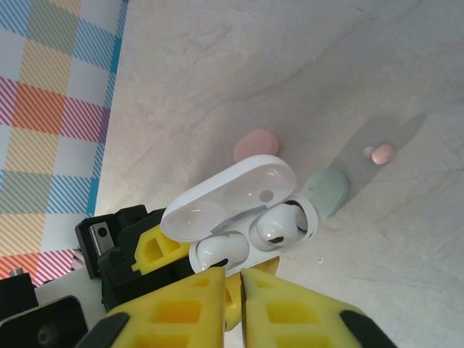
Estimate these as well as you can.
After the wrist spins the camera half a turn around its viewing axis, where would the white earbud at <225, 250> be relative to the pink earbud at <380, 155>: left or right?
A. right B. left
Answer:
A
In the camera's view, shifting the gripper which way, left or right, would narrow the sideways gap to the pink earbud at <380, 155>?
A. right B. left
Answer:
A
With focus locked on the pink earbud at <380, 155>, does the white earbud at <225, 250> sit in front of the focus or behind the focus?
A. in front of the focus B. behind the focus
Answer:
A
Which is nearer to bumping into the bottom border of the picture: the pink earbud at <380, 155> or the white earbud at <225, 250>?
A. the pink earbud B. the white earbud
Answer:
B
